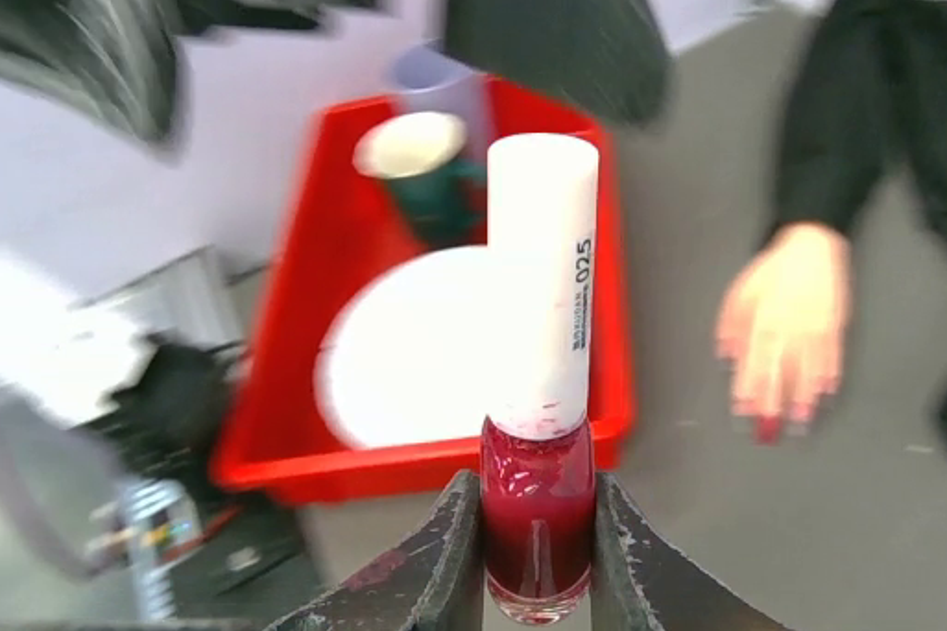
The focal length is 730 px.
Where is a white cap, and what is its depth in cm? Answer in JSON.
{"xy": [543, 176], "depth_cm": 9.5}
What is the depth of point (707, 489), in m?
0.509
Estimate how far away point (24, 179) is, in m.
0.660
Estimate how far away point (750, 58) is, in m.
0.790
